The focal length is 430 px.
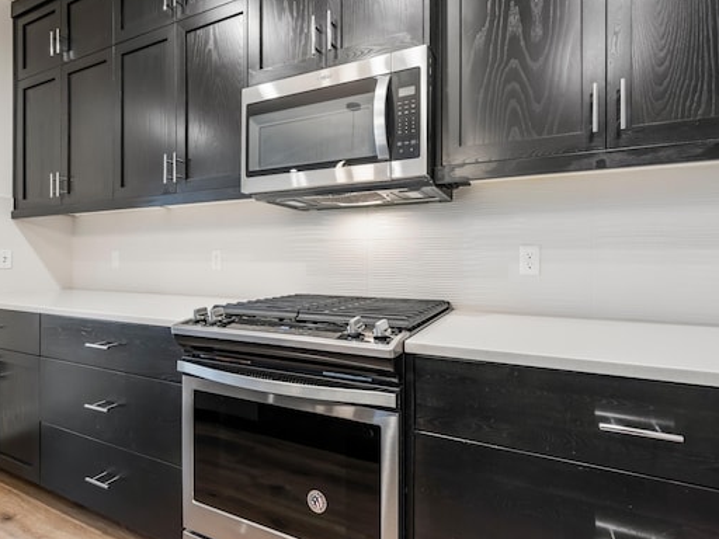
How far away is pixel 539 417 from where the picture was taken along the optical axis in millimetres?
1017

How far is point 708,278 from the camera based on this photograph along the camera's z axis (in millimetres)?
1347

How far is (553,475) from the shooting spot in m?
1.00

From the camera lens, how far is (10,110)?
2718 mm

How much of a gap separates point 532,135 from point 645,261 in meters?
0.59

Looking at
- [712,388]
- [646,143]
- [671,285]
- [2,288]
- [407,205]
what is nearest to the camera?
[712,388]

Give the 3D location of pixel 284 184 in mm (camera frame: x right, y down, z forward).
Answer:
(-287, -327, 1652)

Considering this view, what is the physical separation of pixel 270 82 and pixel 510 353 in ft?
4.42

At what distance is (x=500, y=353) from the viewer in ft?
3.45

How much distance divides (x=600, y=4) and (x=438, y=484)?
144 cm

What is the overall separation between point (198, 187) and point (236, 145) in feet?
0.92

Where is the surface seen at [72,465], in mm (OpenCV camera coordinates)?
(-1245, 850, 1910)

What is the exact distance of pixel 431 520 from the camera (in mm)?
1160

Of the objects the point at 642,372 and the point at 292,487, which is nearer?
the point at 642,372

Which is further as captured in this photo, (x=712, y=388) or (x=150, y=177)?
(x=150, y=177)

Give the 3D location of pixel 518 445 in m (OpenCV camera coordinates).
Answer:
(0.39, 0.43, 1.04)

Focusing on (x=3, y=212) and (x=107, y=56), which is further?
(x=3, y=212)

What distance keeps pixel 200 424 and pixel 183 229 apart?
1303 millimetres

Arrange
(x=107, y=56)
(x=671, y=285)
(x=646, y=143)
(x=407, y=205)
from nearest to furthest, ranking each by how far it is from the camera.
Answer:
(x=646, y=143), (x=671, y=285), (x=407, y=205), (x=107, y=56)

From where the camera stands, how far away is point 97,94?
232cm

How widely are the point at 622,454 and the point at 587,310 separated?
69 centimetres

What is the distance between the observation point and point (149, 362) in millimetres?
1654

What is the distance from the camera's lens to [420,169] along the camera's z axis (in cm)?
141
